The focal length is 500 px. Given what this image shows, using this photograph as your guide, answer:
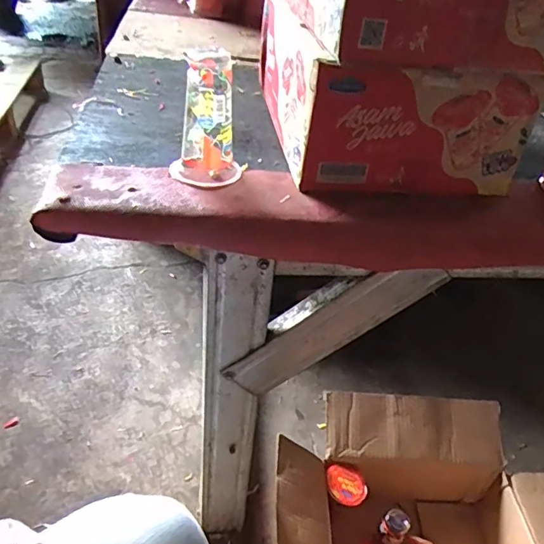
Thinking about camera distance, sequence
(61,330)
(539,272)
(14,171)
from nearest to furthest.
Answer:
(539,272) < (61,330) < (14,171)

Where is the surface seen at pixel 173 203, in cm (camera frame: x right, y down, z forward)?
(-9.1, -6.3, 45.8)

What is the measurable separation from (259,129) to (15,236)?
1086mm

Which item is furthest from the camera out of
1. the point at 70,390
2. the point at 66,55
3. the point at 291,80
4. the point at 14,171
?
the point at 66,55

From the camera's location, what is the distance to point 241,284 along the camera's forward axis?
1.803 ft

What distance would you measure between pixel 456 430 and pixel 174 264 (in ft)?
2.803

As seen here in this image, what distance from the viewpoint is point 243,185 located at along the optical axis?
0.495 m

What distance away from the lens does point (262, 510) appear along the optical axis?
3.016 ft

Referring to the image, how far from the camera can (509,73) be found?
0.448 metres

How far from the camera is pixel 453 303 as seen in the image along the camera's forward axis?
1.227 m

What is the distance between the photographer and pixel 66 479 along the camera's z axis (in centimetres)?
93.0

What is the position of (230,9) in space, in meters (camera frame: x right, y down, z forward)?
(-0.093, -0.584, 1.105)

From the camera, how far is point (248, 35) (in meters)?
0.943

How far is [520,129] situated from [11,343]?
1.119 meters

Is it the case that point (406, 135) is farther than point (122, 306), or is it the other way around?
point (122, 306)

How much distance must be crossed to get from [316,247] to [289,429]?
648mm

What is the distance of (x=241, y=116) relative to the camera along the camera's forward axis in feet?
2.086

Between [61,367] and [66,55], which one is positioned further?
[66,55]

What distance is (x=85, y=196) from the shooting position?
1.483ft

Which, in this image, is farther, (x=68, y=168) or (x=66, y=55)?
(x=66, y=55)

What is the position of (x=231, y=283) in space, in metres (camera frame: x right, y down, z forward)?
(-0.045, 0.012, 0.546)

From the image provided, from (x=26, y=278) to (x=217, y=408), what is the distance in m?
0.841

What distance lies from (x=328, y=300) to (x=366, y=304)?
0.148 ft
